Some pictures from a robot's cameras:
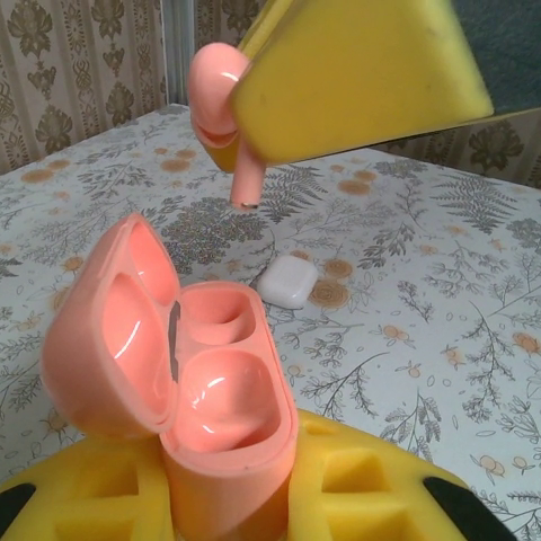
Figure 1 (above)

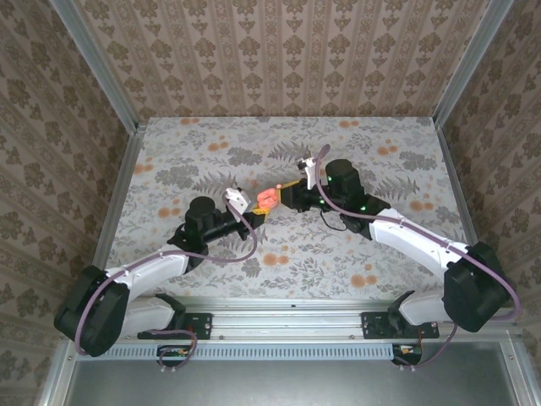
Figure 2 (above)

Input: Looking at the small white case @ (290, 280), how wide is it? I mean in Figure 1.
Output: I'd put it at 4.5 cm.
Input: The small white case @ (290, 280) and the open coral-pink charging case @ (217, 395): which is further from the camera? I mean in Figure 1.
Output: The more distant is the small white case.
